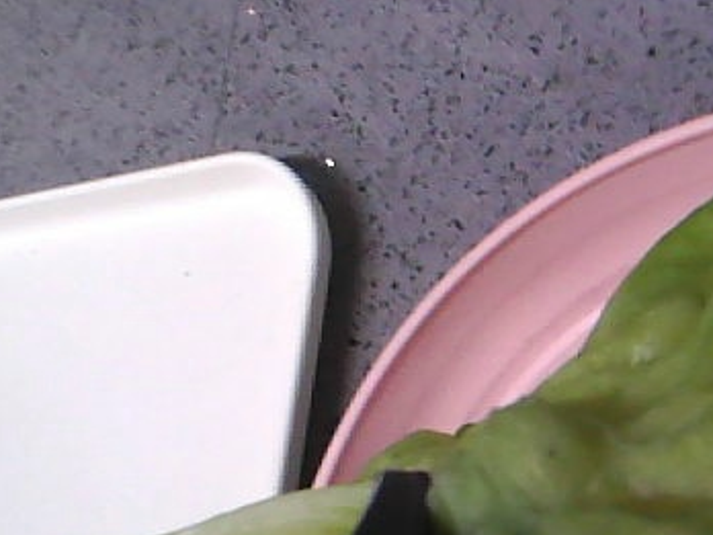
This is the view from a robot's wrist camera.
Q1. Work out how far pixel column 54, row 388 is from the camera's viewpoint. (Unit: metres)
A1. 0.300 m.

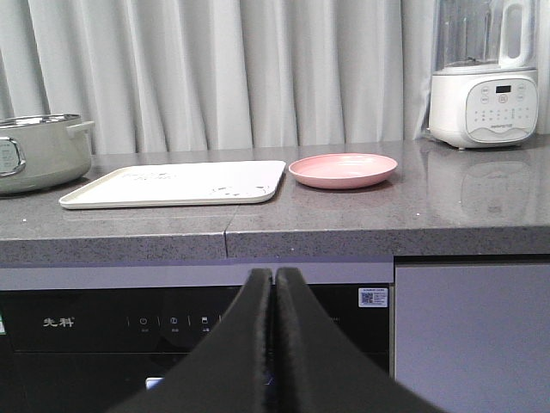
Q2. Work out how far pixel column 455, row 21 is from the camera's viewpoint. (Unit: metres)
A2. 1.001 m.

